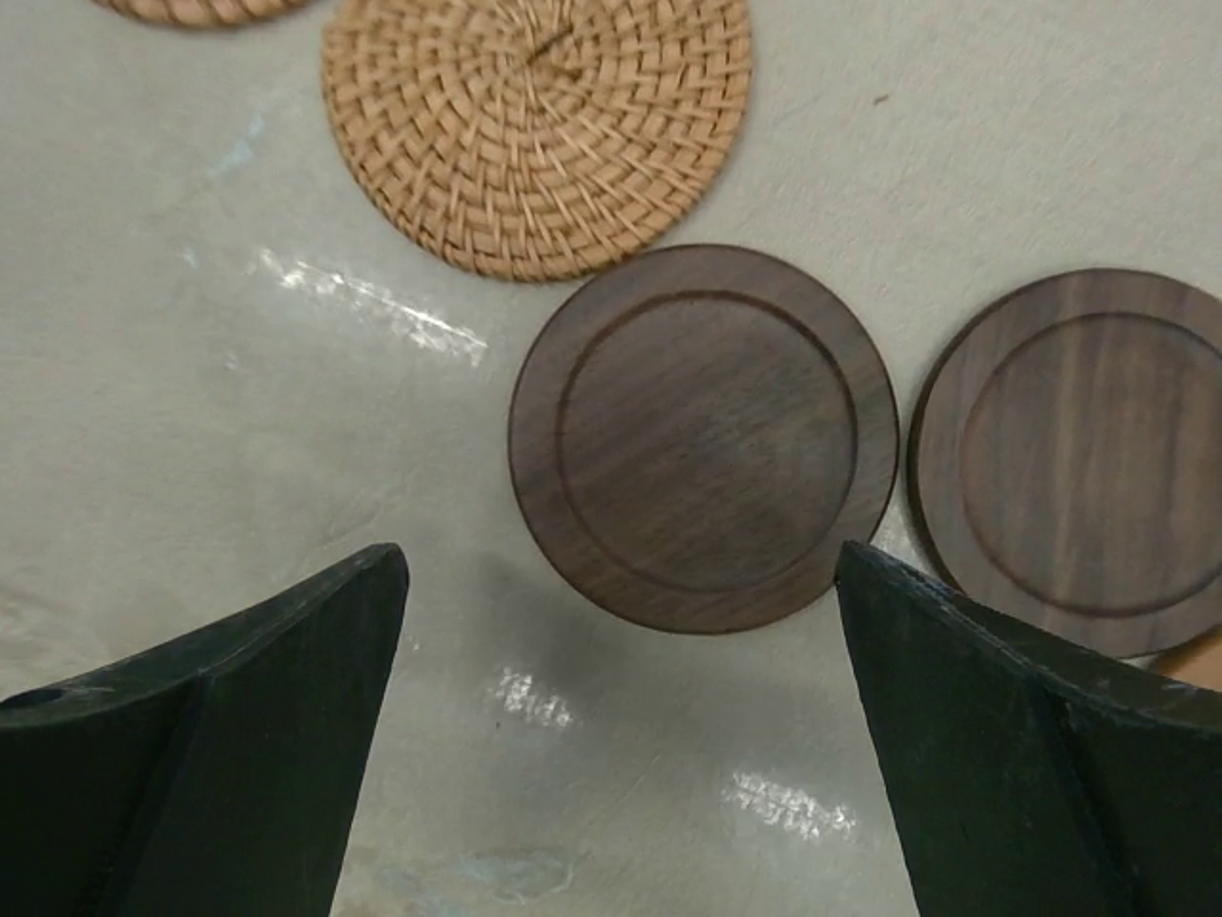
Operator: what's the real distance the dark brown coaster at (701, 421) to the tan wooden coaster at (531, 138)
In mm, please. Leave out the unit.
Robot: 76
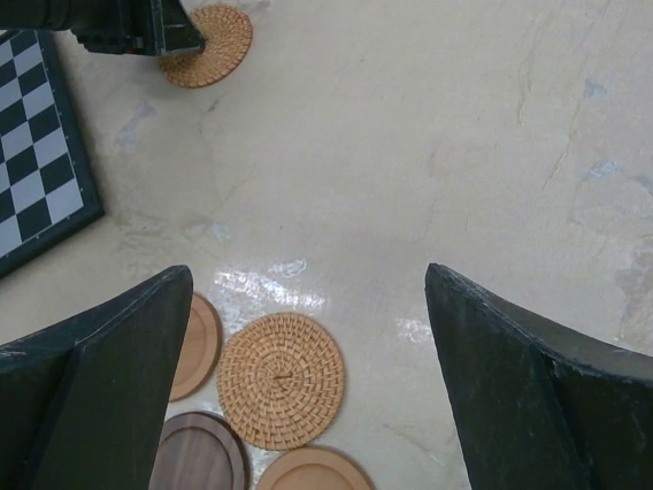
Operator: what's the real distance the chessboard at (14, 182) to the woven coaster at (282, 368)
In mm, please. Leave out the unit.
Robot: 341
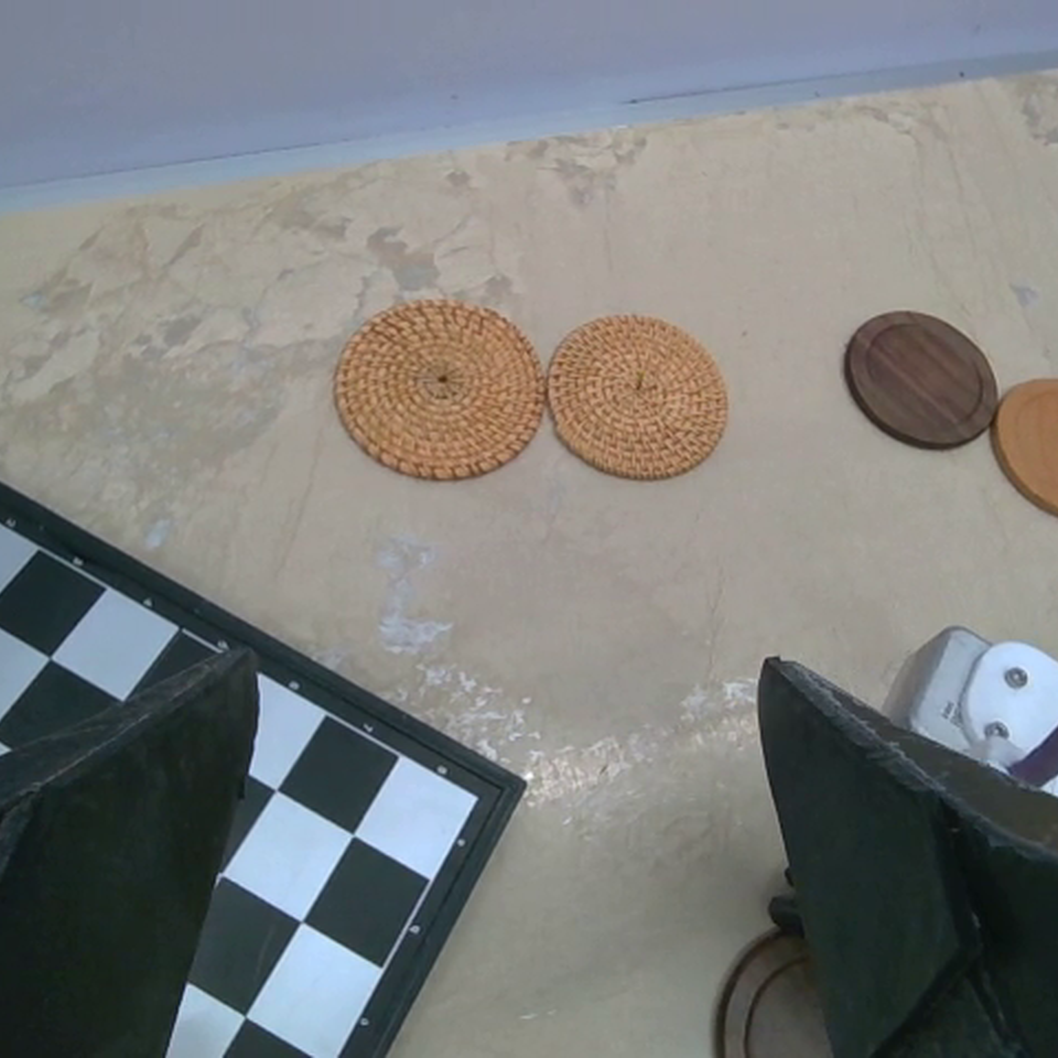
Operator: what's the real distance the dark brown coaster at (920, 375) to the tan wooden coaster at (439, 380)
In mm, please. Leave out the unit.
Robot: 270
